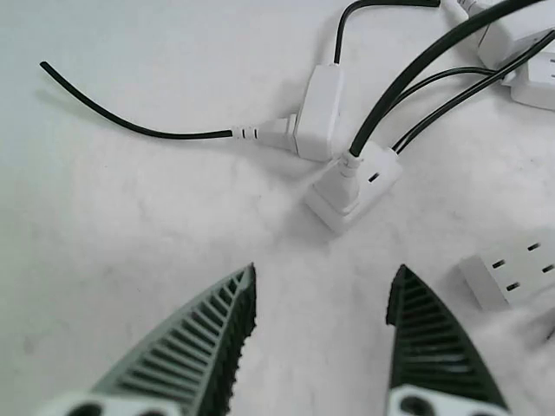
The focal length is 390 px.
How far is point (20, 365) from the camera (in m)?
0.193
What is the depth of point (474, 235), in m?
0.214
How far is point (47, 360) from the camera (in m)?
0.193
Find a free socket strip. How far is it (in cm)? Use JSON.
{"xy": [507, 273], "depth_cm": 19.0}
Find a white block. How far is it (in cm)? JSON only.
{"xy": [320, 113], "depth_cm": 21.3}
